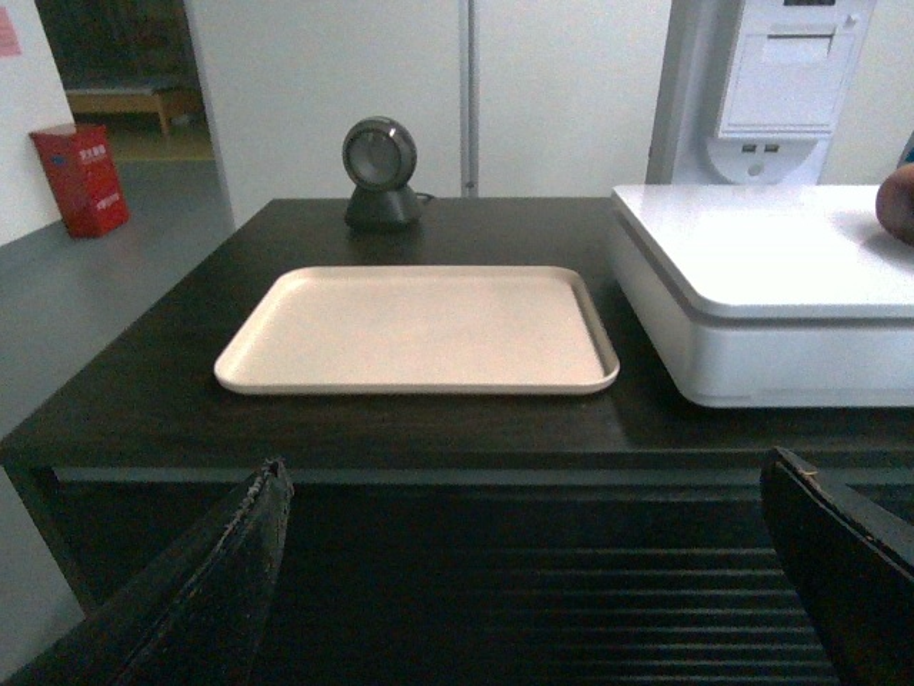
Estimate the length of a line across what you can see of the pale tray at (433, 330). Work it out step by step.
Physical size ≈ 30.2 cm
Edges: (240, 330), (603, 330)
Size in pixels = 603 − 240 = 363 px
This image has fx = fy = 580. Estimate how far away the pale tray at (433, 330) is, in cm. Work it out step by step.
Distance from the camera = focal length × physical size / size in pixels = 580 × 30.2 / 363 = 48.3 cm
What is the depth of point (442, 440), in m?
0.368
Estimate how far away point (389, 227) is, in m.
0.733
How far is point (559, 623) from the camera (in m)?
0.417
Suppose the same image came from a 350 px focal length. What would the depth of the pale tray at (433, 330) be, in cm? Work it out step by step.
Distance from the camera = focal length × physical size / size in pixels = 350 × 30.2 / 363 = 29.1 cm
